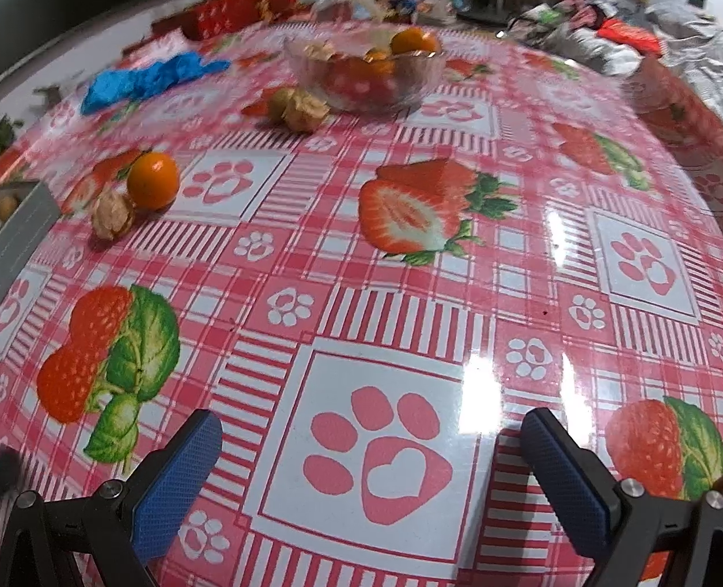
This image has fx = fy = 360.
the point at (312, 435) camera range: 4.3 in
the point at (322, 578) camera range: 3.2 in
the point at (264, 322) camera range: 5.4 in
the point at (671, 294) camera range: 5.5 in
